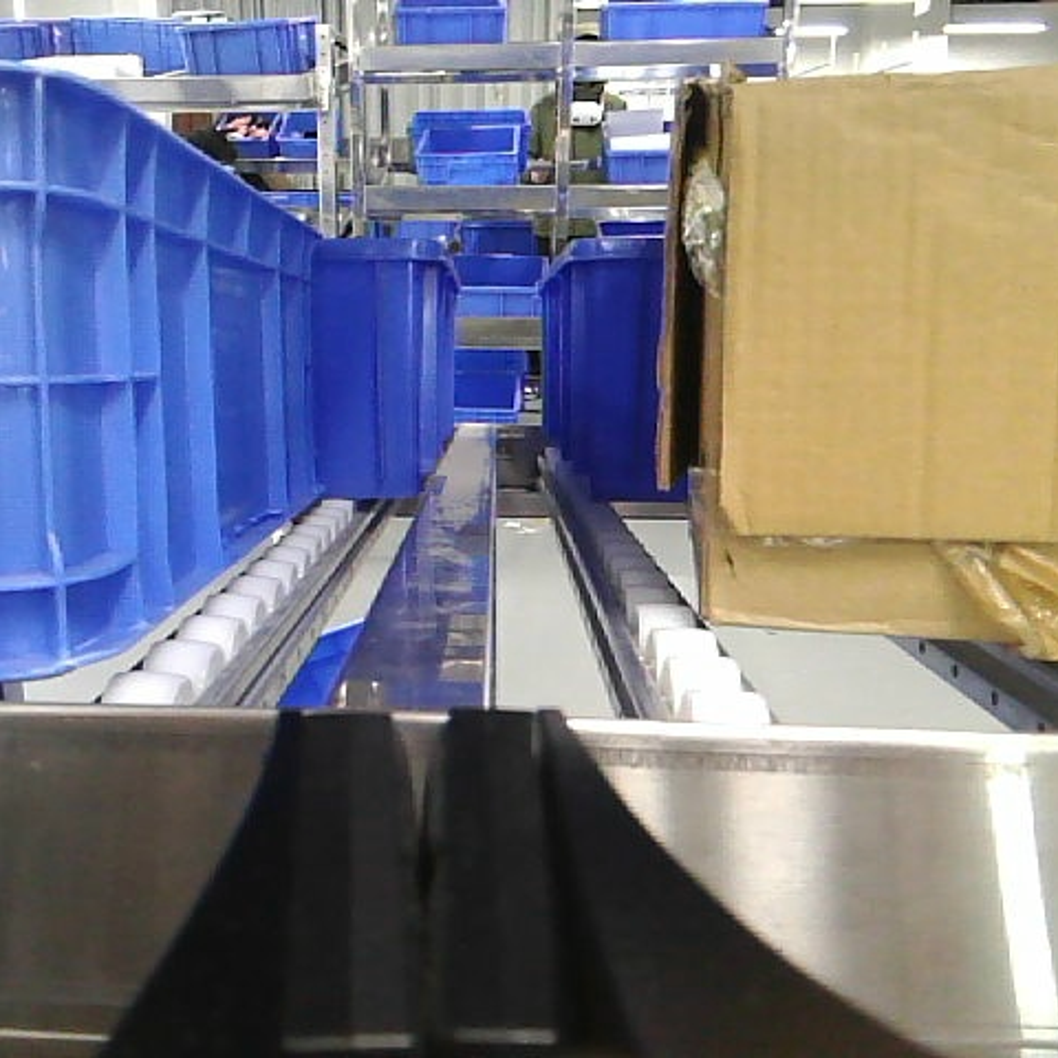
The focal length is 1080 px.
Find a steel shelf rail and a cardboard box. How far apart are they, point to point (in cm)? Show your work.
Steel shelf rail: pixel (1, 851), depth ≈ 21.9 cm
Cardboard box: pixel (918, 333), depth ≈ 36.6 cm
Difference across the image ≈ 28.1 cm
Depth difference = 36.6 - 21.9 = 14.7 cm
Distance = sqrt(difference across the image^2 + depth difference^2) = sqrt(28.1^2 + 14.7^2) = 31.7 cm
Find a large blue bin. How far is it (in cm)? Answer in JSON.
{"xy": [1, 351], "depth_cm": 28.5}
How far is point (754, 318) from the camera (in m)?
0.375
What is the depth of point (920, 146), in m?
0.361
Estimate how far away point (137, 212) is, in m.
0.330
